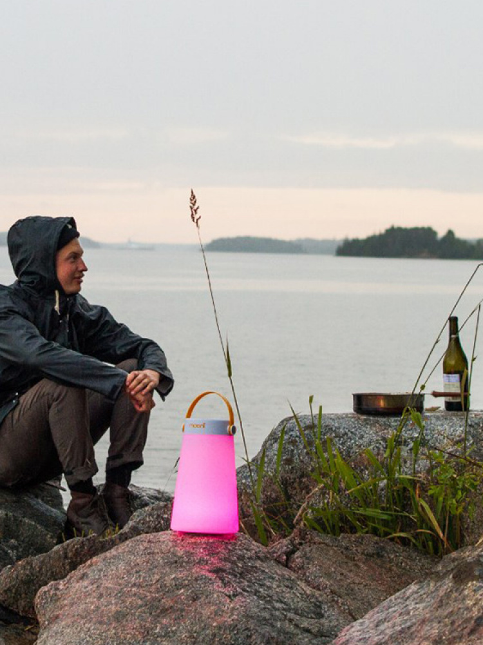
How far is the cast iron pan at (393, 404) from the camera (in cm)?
512.9
